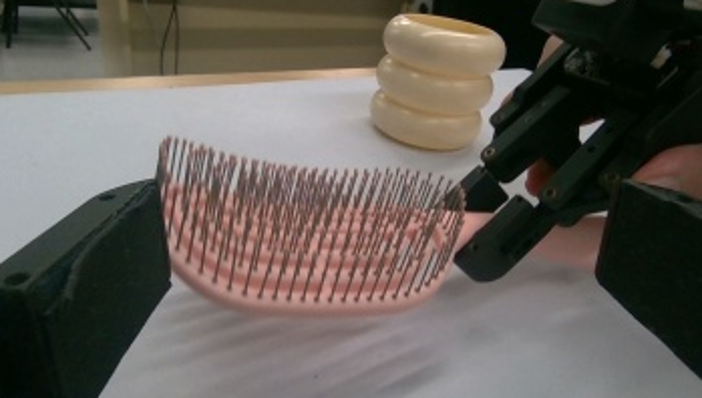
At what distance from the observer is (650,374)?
203 millimetres

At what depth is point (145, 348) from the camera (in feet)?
0.548

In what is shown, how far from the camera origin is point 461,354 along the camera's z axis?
0.635 ft

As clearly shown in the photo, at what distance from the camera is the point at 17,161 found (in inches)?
10.38

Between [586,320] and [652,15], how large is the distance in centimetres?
14.7

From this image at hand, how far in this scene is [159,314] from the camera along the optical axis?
0.182m

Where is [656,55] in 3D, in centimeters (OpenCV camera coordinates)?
(11.3, -5.3, 16.3)

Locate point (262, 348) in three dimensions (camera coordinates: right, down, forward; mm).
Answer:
(-36, 61, 177)

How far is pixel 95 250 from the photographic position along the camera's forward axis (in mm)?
66

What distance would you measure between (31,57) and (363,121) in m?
2.929

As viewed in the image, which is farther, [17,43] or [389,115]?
[17,43]

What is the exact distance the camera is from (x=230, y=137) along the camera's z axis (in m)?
0.344

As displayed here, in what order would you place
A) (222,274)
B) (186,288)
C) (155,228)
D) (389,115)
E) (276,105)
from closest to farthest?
(155,228)
(222,274)
(186,288)
(389,115)
(276,105)

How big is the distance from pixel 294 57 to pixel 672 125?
5.675 feet

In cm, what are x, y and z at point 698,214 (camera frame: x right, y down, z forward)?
(5.0, 0.2, 6.4)

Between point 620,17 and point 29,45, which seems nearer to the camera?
point 620,17

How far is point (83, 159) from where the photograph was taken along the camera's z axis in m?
0.280

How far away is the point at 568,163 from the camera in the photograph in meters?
0.177

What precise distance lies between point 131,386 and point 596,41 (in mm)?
210

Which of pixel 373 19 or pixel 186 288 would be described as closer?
pixel 186 288

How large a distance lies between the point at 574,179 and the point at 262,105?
311 millimetres

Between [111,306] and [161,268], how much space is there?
0.058 ft

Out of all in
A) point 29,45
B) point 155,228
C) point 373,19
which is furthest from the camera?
point 29,45
